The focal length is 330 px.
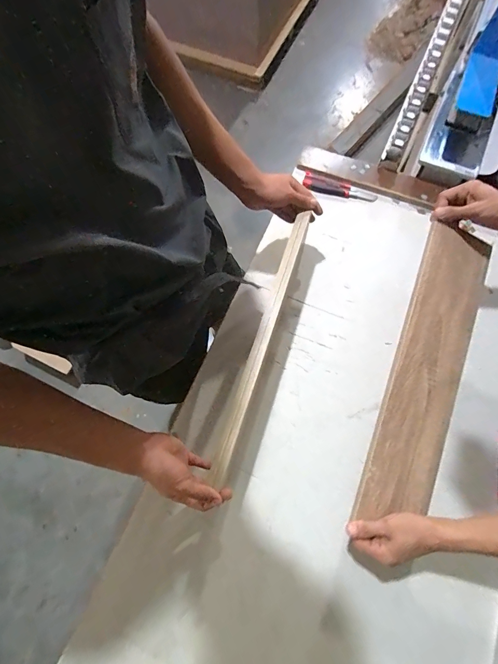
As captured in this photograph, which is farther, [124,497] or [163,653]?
[124,497]

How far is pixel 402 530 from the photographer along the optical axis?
0.50m

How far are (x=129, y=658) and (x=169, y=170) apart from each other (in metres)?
0.74

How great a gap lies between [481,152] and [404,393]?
2.140ft

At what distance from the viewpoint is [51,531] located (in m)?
1.33

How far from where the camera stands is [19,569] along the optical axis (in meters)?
1.29

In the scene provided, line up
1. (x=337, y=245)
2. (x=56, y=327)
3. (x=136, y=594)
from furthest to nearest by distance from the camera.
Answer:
(x=337, y=245) > (x=136, y=594) > (x=56, y=327)

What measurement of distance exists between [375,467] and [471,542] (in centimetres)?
15.2

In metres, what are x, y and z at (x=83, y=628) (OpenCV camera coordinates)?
(-0.285, 0.511, 0.568)

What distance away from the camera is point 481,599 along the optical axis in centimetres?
56.4

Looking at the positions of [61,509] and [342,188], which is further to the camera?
[61,509]

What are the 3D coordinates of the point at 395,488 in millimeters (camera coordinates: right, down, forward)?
(242, 259, 548)

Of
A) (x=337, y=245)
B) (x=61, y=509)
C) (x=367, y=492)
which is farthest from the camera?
(x=61, y=509)

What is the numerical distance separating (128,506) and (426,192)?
61.23 inches

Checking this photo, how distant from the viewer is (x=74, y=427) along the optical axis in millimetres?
461

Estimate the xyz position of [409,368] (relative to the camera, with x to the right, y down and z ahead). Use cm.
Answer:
(27.8, 6.3, 57.4)

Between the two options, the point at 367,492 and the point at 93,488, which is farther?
the point at 93,488

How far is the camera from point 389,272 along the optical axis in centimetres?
74.2

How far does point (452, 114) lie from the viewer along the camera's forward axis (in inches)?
32.75

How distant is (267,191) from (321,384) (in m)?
0.39

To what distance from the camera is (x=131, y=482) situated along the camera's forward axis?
56.72 inches

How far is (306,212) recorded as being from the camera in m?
0.66

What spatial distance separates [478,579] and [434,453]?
22.9 centimetres
